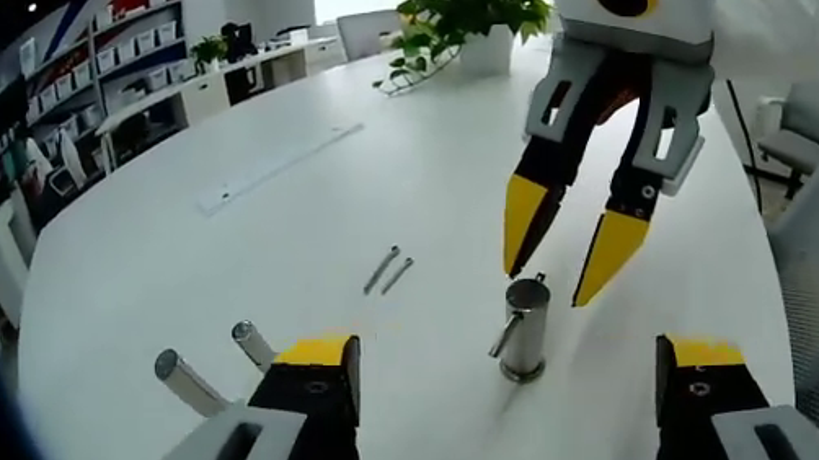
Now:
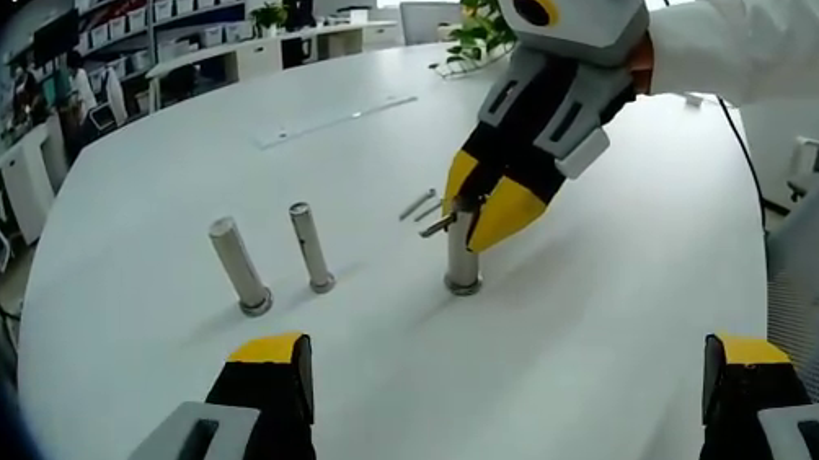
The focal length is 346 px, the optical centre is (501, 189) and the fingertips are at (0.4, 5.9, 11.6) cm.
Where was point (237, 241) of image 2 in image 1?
[185, 371]
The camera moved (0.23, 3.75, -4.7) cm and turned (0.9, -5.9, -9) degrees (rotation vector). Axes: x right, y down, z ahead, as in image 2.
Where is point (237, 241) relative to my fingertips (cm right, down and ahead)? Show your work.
Same point in image 1: (185, 371)
Lens distortion: too large to triangulate
Depth by eye ≈ 15.8 cm
Right of the camera ≈ -15.5 cm
Down from the camera ≈ 3.1 cm
Offset = (right, down, depth) - fingertips = (-15.5, 3.1, 15.8) - (0.4, 5.9, 11.6) = (-15.9, -2.8, 4.2) cm
Is that point where the fingertips would close? no
